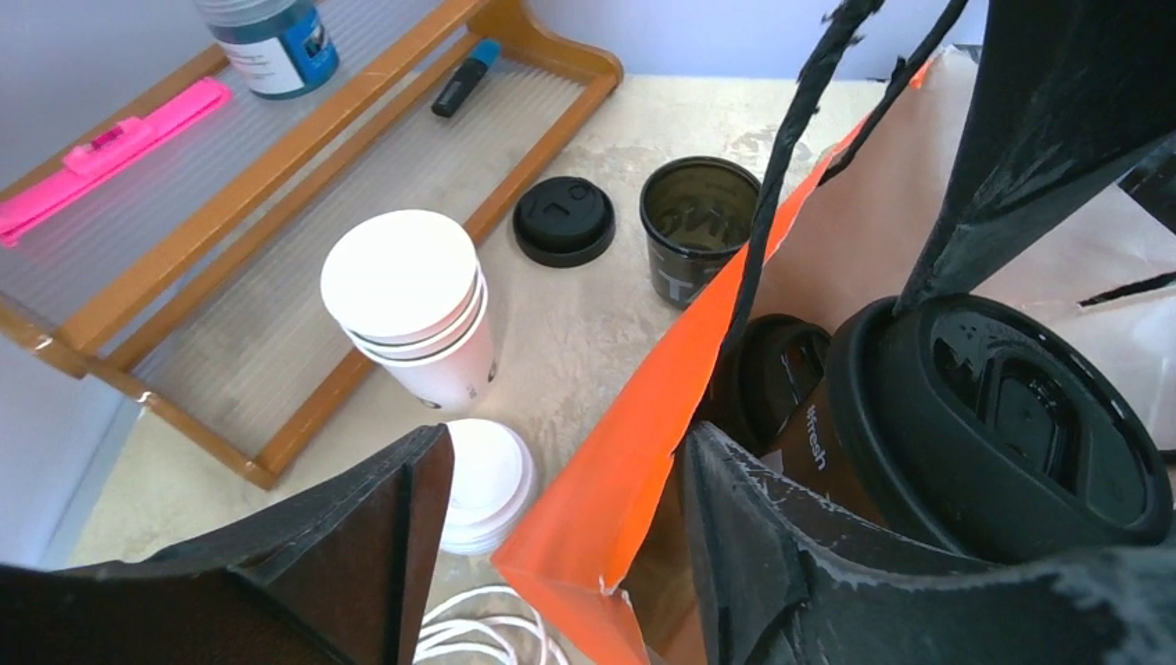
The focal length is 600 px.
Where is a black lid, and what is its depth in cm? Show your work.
Pixel: (565, 225)
Endpoints: (513, 221), (613, 221)
Size in the image = 613 − 513 = 100 px
Physical size ≈ 8.6 cm
Depth = focal length × physical size / size in the image = 600 × 8.6 / 100 = 51.6 cm
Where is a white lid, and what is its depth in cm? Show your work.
Pixel: (402, 262)
Endpoints: (333, 316), (463, 231)
Size in the image = √((463 − 333)² + (316 − 231)²) = 155 px
Physical size ≈ 8.7 cm
Depth = focal length × physical size / size in the image = 600 × 8.7 / 155 = 33.7 cm
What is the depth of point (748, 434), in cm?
29.3
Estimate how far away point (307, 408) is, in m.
0.424
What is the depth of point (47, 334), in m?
0.293
